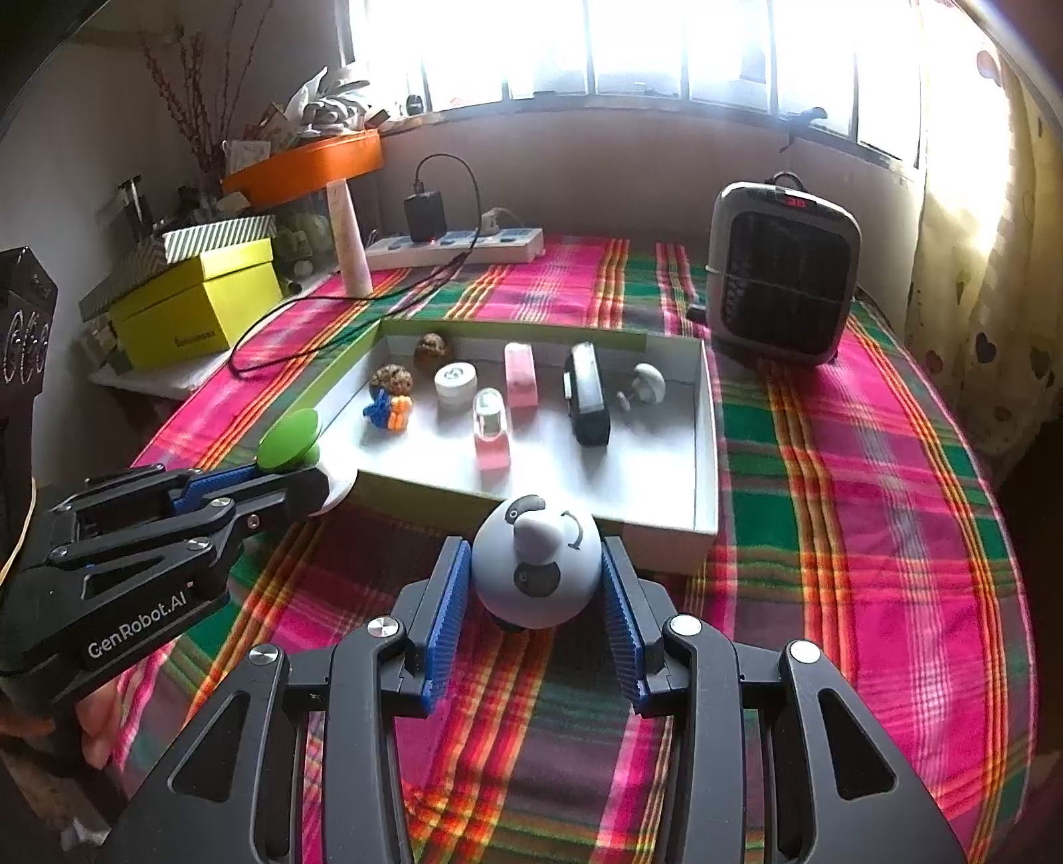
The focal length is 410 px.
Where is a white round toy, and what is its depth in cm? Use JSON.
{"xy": [537, 550], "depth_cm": 10.9}
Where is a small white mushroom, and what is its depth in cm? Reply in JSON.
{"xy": [648, 385], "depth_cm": 23.5}
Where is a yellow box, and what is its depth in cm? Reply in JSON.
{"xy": [200, 319], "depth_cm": 36.8}
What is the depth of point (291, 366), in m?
0.338
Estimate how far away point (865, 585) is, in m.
0.146
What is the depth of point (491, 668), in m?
0.149
